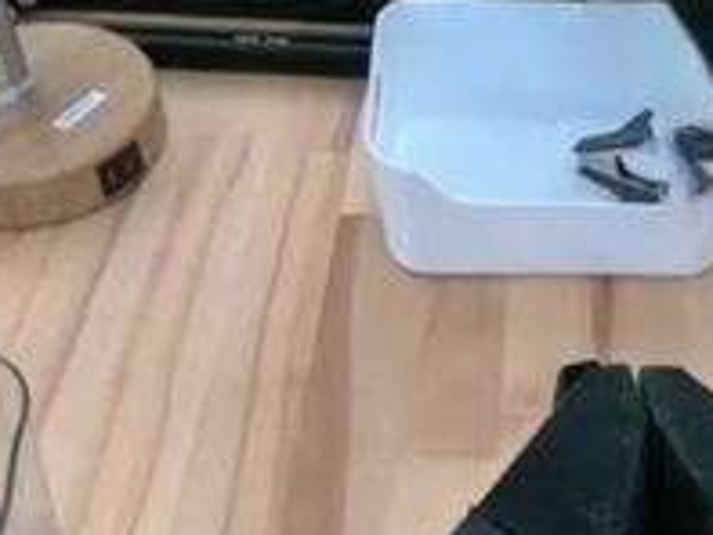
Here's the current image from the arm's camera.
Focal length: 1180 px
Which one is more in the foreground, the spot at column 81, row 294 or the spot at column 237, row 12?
spot at column 81, row 294
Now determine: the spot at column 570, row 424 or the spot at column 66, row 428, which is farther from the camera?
spot at column 66, row 428
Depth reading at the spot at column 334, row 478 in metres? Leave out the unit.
0.534
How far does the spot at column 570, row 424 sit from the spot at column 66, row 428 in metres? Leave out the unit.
0.498
